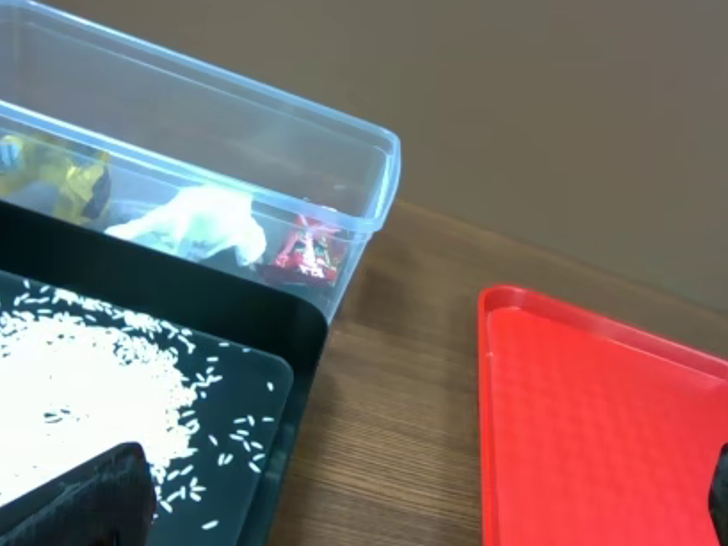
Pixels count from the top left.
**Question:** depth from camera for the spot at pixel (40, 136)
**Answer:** 33.5 cm from the camera.

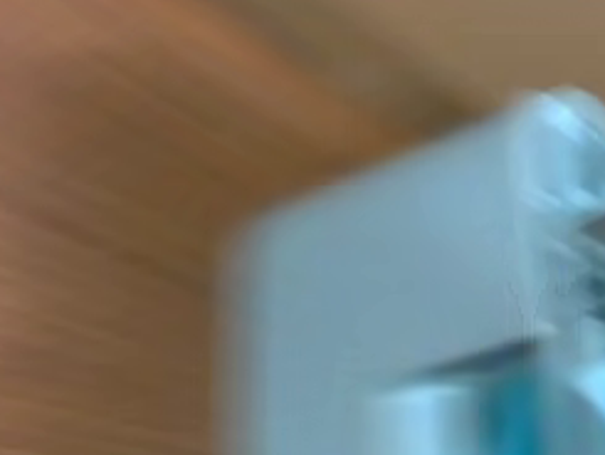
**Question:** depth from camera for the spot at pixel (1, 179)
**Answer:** 20.8 cm from the camera.

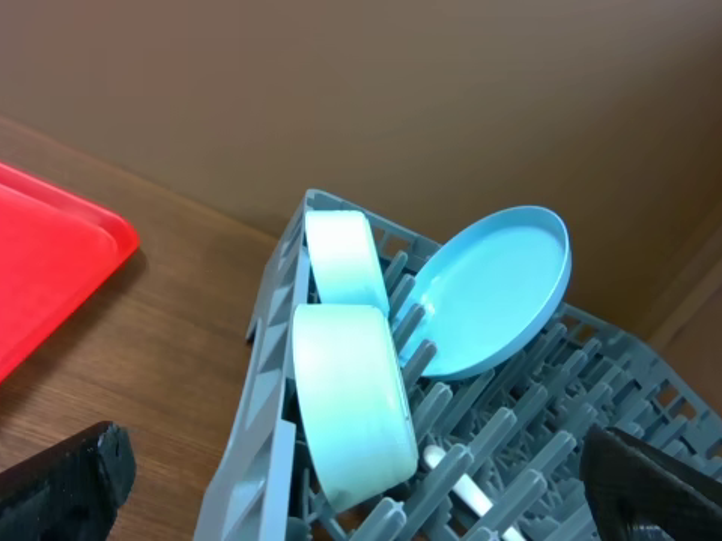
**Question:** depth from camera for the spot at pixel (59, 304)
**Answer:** 34.6 cm from the camera.

